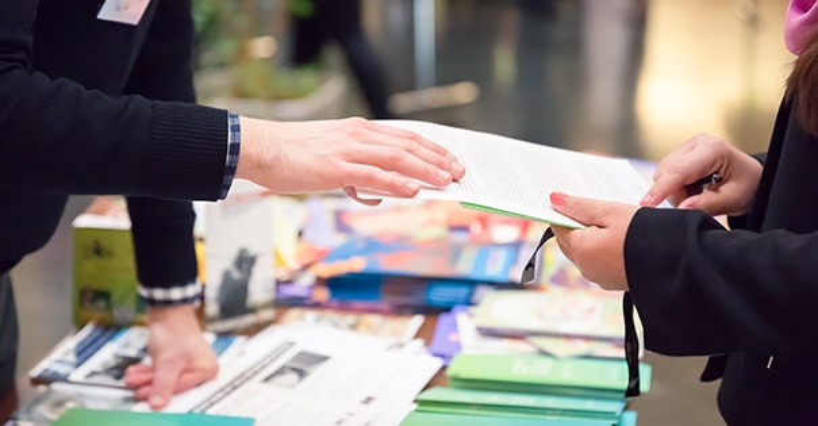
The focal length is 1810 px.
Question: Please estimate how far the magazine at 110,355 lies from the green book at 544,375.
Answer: 0.44m

